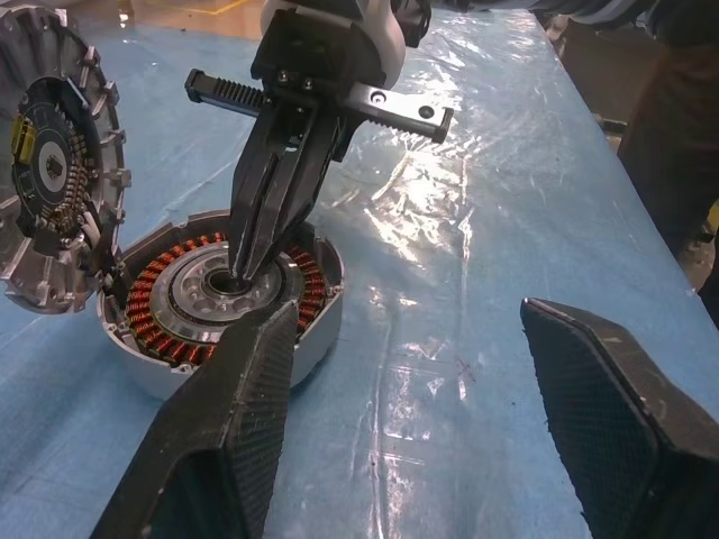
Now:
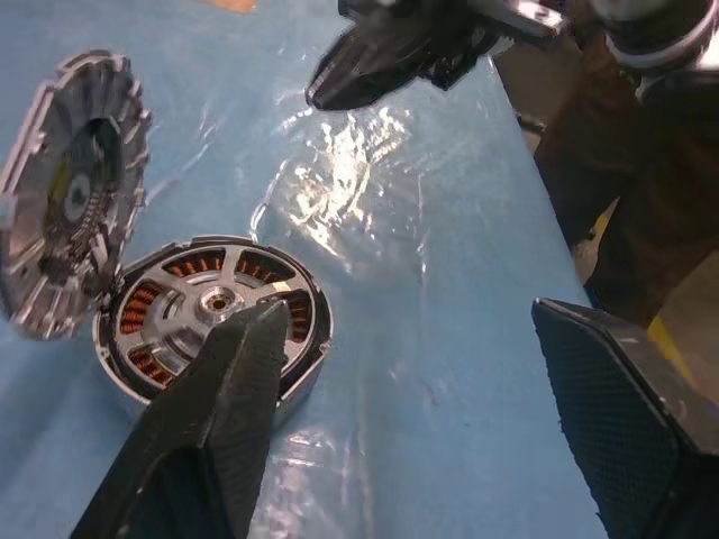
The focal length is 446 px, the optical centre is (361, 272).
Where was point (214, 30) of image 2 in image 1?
hidden
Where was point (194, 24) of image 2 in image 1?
[245, 56]
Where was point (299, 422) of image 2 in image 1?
[308, 398]
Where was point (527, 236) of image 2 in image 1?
[594, 206]
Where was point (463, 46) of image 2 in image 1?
out of view
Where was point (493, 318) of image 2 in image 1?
[551, 289]
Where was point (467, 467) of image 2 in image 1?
[514, 453]
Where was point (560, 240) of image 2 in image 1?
[637, 208]
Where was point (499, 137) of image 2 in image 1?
[559, 116]
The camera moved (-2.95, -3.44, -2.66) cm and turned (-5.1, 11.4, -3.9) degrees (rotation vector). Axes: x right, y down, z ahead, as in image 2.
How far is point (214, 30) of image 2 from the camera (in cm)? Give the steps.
In image 1: hidden, so can't triangulate
Depth ≈ 47.0 cm
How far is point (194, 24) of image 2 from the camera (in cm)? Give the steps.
In image 1: (245, 56)
Lens distortion: small
With the camera's turn undone = (245, 56) rotated by (5.1, -11.4, 3.9) degrees = (154, -26)
Parallax in y = -26 − 24 = -50 px
Pixels from centre = -26 − 272 = -298 px
Depth = (focal length × move down − pixels from centre × move ahead) / parallax = (446 × (-3.44) − (-298) × (-2.66)) / (-50) = (-1534.24 − 792.68) / (-50) = -2326.92 / (-50) = 46.5 cm
